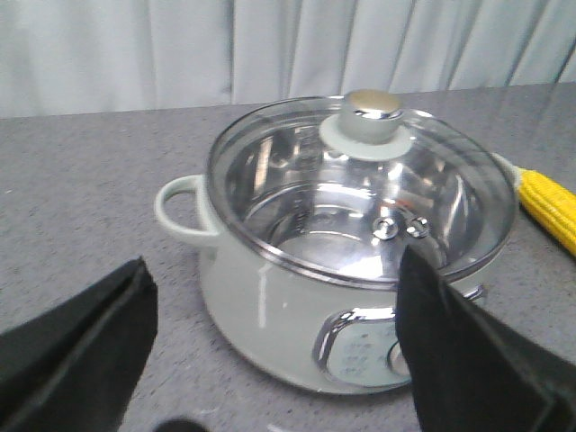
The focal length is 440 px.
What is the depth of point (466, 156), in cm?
38.3
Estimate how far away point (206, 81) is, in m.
0.679
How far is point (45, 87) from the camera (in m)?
0.617
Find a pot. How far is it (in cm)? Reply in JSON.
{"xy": [291, 267], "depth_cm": 26.6}
